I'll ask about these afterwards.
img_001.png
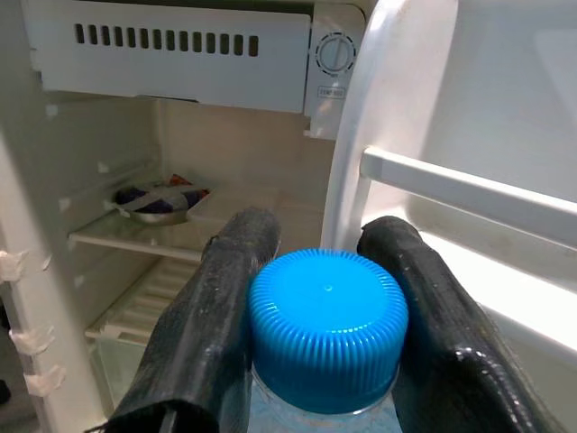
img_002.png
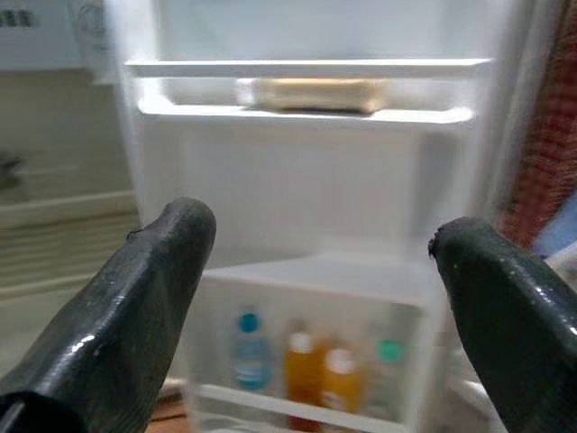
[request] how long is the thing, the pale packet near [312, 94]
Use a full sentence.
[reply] Judging from the image, the pale packet near [312, 94] is about 5.7 in long.
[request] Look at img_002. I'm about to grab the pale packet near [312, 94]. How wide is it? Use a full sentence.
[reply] For the pale packet near [312, 94], the width is 1.2 in.
